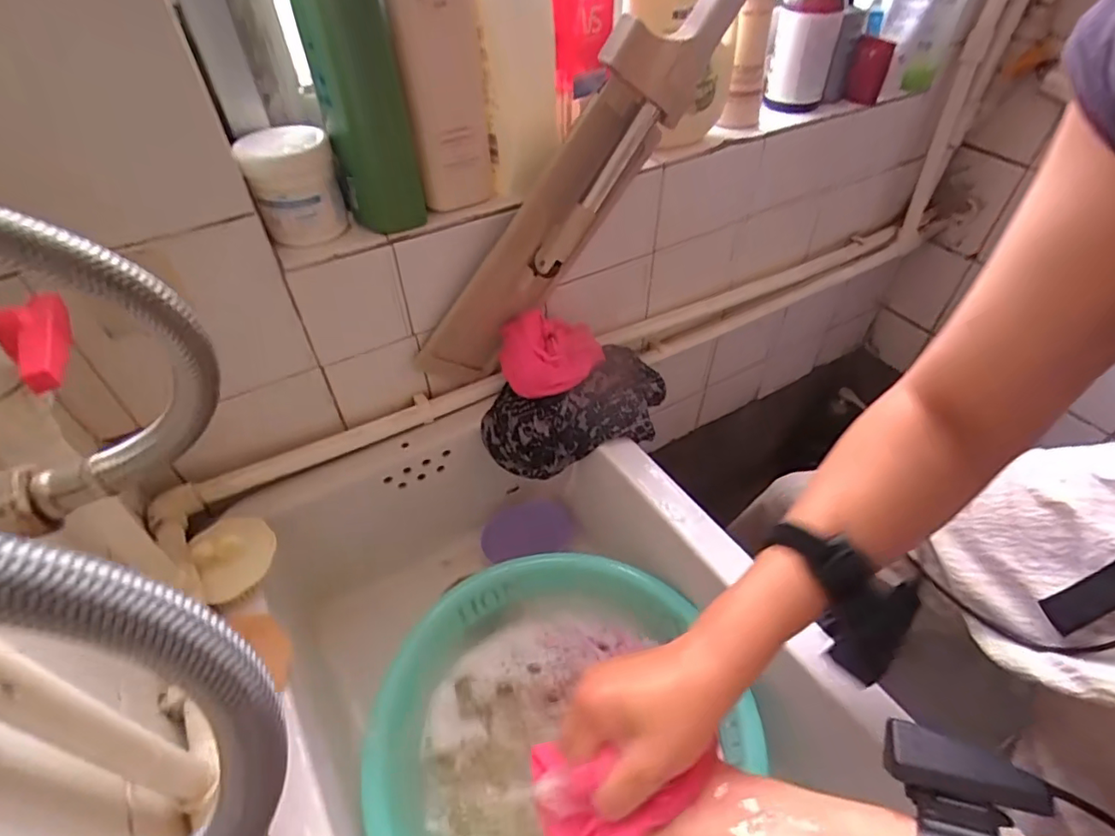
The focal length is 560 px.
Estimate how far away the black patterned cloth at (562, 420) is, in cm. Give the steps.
Endpoints: (484, 445), (664, 380)
Real span ≈ 21.4 cm
Apparent span = sqrt((664 - 484)^2 + (445 - 380)^2) = 191 px
Distance from the camera = focal length * real span / apparent span = 560 * 21.4 / 191 = 62.7 cm
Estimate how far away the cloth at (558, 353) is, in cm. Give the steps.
Endpoints: (498, 357), (604, 357)
Real span ≈ 11.3 cm
Apparent span = 604 - 498 = 106 px
Distance from the camera = focal length * real span / apparent span = 560 * 11.3 / 106 = 59.7 cm
